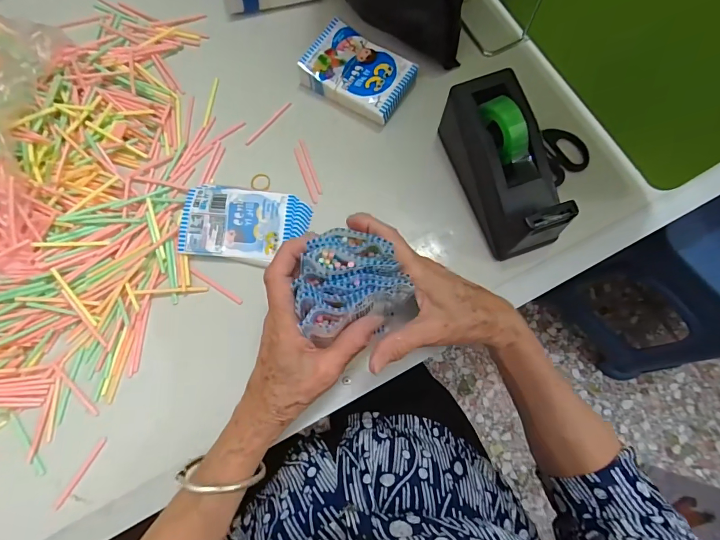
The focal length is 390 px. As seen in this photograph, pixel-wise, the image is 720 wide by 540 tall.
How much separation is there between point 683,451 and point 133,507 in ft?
3.79

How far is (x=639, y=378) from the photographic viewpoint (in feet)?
3.11

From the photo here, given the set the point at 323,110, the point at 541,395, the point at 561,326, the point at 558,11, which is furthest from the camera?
the point at 561,326

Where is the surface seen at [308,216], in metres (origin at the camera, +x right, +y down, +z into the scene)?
(-0.051, -0.053, 0.378)

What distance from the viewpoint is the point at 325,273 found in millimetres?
263

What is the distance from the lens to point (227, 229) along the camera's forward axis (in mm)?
369

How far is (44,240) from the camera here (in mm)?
358

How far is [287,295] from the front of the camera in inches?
10.48

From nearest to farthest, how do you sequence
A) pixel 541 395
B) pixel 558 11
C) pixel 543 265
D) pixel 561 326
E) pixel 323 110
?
pixel 541 395
pixel 543 265
pixel 323 110
pixel 558 11
pixel 561 326

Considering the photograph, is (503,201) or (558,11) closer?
(503,201)

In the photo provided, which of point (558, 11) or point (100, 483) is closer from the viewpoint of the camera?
point (100, 483)

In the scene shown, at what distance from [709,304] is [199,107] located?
822 millimetres

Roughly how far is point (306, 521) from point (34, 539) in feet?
0.73

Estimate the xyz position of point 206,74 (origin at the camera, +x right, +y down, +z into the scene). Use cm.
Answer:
(-17.1, -21.7, 42.7)

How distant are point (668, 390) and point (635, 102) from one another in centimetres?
86.1

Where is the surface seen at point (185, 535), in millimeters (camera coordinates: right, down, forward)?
(-119, 181, 262)

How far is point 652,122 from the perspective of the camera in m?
0.38

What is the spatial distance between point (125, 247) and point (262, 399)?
0.702 ft

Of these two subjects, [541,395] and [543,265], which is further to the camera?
[543,265]

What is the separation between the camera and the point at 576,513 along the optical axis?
312mm

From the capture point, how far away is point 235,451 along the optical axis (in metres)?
0.28

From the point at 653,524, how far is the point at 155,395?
1.331ft

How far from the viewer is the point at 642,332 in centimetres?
98.3
